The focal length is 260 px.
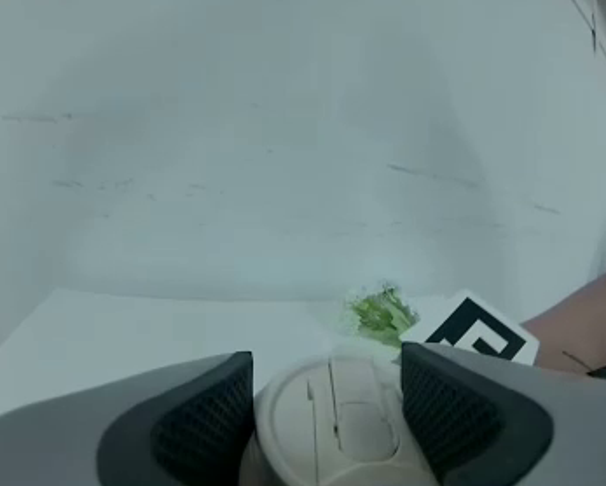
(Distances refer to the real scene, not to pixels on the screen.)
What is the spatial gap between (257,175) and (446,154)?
0.46m

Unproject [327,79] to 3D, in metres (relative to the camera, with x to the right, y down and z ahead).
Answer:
(0.044, -0.316, 0.452)

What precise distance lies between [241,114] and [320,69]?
0.18 metres

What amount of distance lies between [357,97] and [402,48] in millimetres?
170

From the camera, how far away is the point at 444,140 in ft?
1.85

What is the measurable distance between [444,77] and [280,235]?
1.778ft

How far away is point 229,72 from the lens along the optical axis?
40.5 cm

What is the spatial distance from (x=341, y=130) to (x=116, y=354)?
1.778 ft

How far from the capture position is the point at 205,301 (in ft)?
1.65

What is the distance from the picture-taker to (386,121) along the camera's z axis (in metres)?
0.51

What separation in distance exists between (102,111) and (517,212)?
115.3cm

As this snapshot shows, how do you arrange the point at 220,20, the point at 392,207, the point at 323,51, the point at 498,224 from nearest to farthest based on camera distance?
1. the point at 220,20
2. the point at 323,51
3. the point at 392,207
4. the point at 498,224

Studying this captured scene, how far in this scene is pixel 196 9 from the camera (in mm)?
350

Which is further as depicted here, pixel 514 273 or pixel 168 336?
pixel 514 273

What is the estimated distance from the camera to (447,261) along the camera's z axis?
68.9cm

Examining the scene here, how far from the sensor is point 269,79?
427 millimetres

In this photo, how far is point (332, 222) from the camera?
1.811 ft

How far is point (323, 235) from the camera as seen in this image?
555mm

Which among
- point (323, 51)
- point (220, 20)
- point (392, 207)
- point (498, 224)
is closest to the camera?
point (220, 20)

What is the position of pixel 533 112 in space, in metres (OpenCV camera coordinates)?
(0.774, -0.432, 0.639)

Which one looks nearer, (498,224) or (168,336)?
(168,336)

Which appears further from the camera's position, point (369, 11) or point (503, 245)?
point (503, 245)

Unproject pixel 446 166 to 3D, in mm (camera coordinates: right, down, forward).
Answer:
(359, -189, 590)
